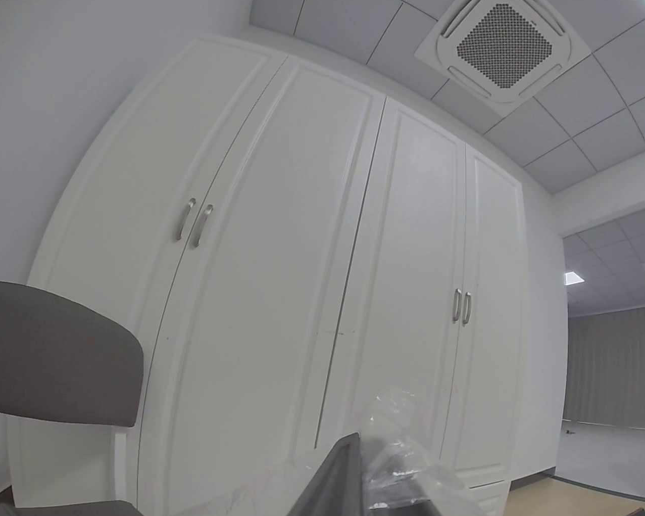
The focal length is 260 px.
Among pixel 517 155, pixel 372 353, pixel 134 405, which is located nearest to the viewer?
pixel 134 405

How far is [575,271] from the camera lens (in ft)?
10.776

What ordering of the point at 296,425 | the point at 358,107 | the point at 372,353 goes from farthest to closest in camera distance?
1. the point at 358,107
2. the point at 372,353
3. the point at 296,425

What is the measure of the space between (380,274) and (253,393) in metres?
0.437

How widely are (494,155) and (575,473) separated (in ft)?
10.371

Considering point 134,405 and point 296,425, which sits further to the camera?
point 296,425

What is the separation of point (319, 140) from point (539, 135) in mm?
2286

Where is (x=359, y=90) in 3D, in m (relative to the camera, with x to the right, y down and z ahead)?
(0.120, -0.628, 0.906)

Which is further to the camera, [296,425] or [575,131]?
[575,131]

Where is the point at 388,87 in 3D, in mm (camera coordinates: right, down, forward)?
(466, -1343, 1852)

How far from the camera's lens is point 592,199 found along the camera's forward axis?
179.2cm

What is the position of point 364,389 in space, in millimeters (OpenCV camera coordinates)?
(99, 324, 589)

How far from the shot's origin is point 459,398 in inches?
25.59

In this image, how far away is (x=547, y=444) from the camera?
1.318 metres

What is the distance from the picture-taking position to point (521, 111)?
5.549 ft

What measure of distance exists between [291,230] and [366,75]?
5.930 ft

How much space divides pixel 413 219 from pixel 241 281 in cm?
53.6

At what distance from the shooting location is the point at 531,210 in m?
2.021

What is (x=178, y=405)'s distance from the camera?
18.63 inches

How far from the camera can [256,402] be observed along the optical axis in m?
0.518

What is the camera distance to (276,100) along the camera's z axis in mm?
784

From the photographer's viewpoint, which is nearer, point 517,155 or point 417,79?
point 417,79

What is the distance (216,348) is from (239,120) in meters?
0.621
